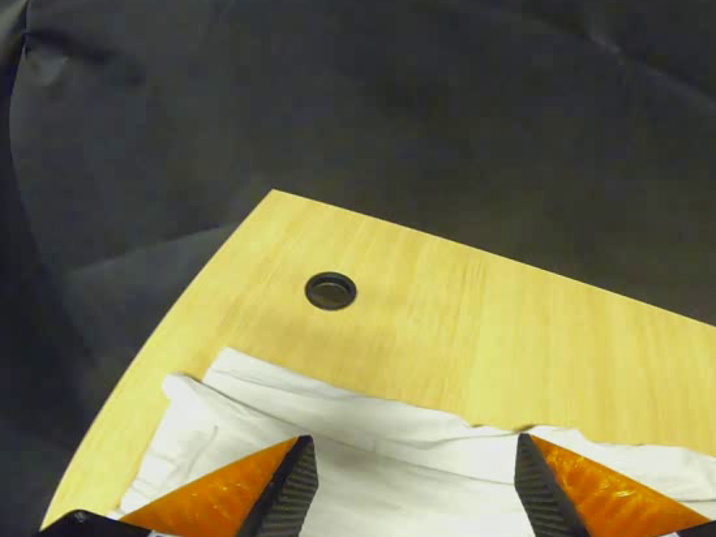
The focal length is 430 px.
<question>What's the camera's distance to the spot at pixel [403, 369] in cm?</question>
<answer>40.0 cm.</answer>
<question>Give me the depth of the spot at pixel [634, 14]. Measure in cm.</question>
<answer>20.6 cm.</answer>
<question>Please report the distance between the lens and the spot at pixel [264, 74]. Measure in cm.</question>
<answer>37.7 cm.</answer>
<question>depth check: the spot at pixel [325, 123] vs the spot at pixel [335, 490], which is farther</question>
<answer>The spot at pixel [325, 123].</answer>
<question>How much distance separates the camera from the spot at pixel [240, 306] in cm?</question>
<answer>42.6 cm.</answer>
